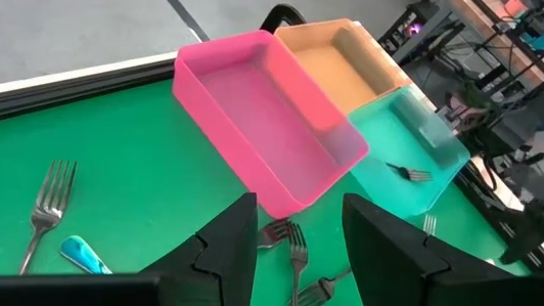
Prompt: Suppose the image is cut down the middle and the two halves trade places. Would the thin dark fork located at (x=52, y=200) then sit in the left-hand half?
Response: No

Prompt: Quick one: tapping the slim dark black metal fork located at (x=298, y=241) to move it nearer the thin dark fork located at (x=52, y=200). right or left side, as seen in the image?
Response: Right

